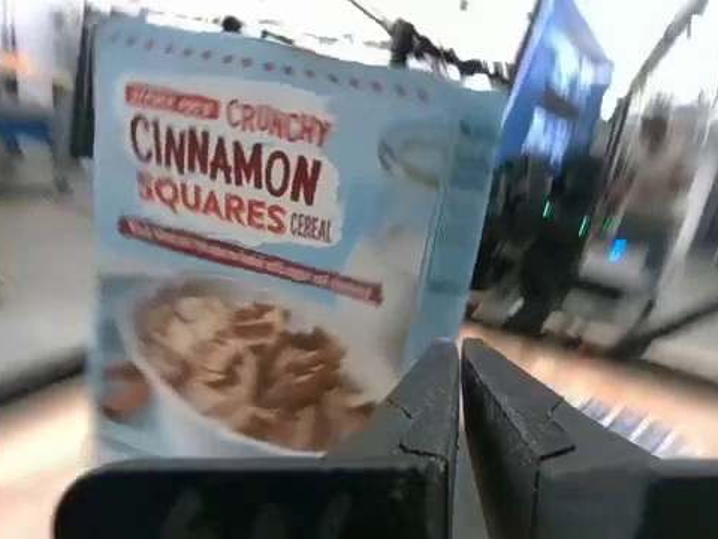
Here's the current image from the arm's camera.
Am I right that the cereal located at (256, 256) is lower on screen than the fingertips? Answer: no
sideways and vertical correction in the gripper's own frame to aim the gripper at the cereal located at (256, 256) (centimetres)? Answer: 10.0 centimetres left / 2.8 centimetres down
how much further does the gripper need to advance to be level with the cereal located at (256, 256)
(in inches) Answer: approximately 6.4 inches
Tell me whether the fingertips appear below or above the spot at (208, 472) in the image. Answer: above
